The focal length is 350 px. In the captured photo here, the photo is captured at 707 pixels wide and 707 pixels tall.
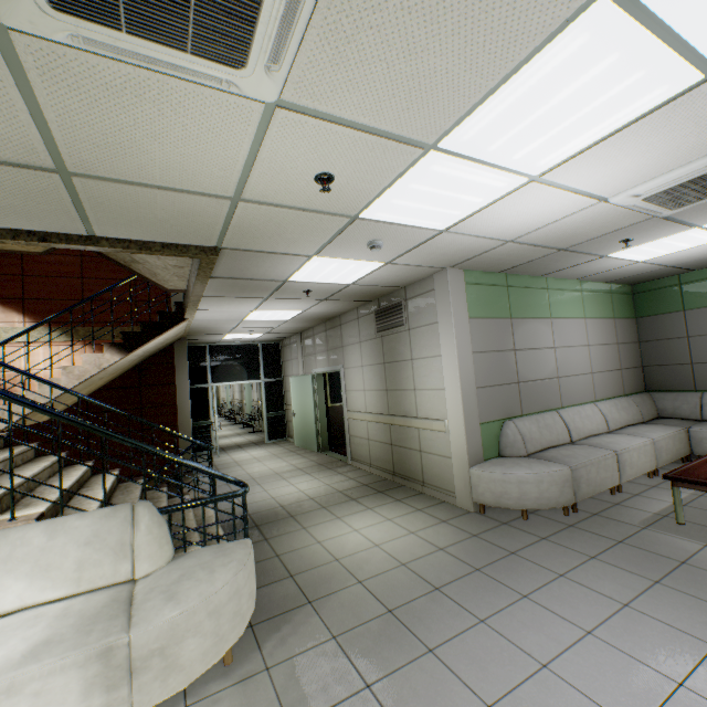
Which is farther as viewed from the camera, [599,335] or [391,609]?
[599,335]

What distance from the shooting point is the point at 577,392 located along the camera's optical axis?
6059mm

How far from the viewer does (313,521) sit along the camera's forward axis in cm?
480

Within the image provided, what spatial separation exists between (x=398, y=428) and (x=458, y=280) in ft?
8.85

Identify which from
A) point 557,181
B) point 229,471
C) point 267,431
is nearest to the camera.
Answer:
point 557,181

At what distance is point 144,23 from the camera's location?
126cm

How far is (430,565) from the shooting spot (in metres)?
3.49

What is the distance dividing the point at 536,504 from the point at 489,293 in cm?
290

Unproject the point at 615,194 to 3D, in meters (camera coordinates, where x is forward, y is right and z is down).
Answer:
(3.08, 2.28, -1.38)

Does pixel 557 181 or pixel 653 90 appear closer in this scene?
pixel 653 90

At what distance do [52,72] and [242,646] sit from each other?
3562mm

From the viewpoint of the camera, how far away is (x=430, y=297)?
17.2ft

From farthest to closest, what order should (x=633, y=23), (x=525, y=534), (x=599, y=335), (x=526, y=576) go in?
(x=599, y=335), (x=525, y=534), (x=526, y=576), (x=633, y=23)

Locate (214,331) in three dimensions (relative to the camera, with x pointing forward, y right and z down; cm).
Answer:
(871, -342, -53)

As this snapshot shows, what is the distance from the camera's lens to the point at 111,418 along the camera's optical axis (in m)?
7.88

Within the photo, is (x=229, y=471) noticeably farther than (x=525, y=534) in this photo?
Yes

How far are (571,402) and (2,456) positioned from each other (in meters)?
7.66

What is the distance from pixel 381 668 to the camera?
91.2 inches

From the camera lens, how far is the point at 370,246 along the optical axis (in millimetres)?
3670

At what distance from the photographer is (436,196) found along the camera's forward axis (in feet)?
9.23

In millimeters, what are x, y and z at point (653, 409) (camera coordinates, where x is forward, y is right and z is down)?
(6719, 5700, 1060)

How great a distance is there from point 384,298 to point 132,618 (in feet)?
17.3

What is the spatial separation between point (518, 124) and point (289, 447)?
958 cm
